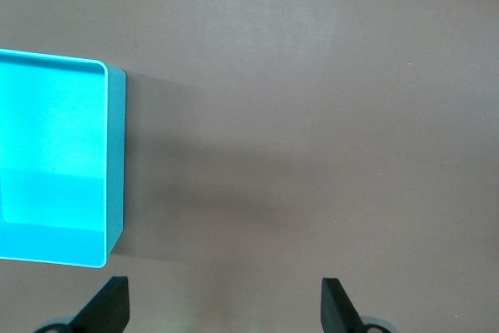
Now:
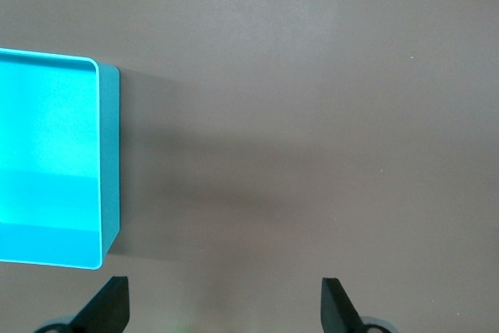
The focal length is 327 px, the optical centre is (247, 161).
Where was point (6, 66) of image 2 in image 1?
[15, 68]
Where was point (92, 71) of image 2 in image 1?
[101, 73]
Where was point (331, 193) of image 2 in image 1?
[331, 195]
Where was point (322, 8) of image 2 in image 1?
[324, 16]
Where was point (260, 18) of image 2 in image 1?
[264, 25]
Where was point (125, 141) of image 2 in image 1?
[130, 142]
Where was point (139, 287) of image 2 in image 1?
[141, 288]
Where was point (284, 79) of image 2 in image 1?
[286, 84]
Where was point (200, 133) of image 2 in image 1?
[204, 136]
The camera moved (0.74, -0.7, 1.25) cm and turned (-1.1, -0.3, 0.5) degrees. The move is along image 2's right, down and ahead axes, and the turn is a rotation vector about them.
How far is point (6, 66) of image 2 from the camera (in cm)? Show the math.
Same point in image 1: (15, 68)
Lens distortion: small
With the camera's turn undone = (15, 68) rotated by (1.1, 0.3, -0.5) degrees = (15, 64)
Shift in x = 15 - 6 = 9 px, too small to triangulate
Depth ≈ 52.3 cm
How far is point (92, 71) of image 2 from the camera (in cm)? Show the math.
Same point in image 1: (101, 73)
Lens distortion: small
With the camera's turn undone = (101, 73) rotated by (1.1, 0.3, -0.5) degrees = (101, 68)
Shift in x = 101 - 92 = 9 px, too small to triangulate
Depth ≈ 52.9 cm
